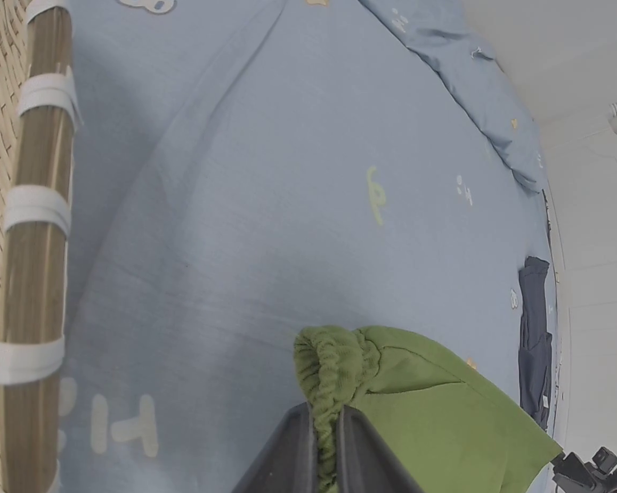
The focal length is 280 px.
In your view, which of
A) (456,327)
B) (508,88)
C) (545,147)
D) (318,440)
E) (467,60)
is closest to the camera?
(318,440)

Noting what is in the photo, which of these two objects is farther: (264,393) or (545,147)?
(545,147)

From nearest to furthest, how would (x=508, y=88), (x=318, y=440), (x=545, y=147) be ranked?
(x=318, y=440) < (x=508, y=88) < (x=545, y=147)

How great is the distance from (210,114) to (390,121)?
0.623ft

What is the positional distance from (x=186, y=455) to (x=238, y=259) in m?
0.100

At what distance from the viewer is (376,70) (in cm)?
28.1

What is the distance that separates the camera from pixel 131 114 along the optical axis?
0.404 ft

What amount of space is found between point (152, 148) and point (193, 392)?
12.0 cm

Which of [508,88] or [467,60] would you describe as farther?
[508,88]

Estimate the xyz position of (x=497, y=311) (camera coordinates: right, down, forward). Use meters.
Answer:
(0.274, 0.091, 0.342)

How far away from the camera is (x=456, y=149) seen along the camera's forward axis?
367 millimetres

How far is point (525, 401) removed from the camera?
1.200 ft

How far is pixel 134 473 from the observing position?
0.283 ft

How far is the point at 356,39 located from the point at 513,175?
1.877 ft

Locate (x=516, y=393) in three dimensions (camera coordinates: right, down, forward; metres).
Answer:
(0.352, 0.246, 0.355)

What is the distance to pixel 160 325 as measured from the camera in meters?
0.113

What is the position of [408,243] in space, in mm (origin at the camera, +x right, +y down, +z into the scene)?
(89, -3, 236)

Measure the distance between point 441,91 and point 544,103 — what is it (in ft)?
4.046

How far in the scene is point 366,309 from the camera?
0.615 ft

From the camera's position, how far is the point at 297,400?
142 mm

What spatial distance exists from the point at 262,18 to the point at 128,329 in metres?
0.245

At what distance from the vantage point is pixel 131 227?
0.376 ft

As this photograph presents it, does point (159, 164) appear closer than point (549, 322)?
Yes
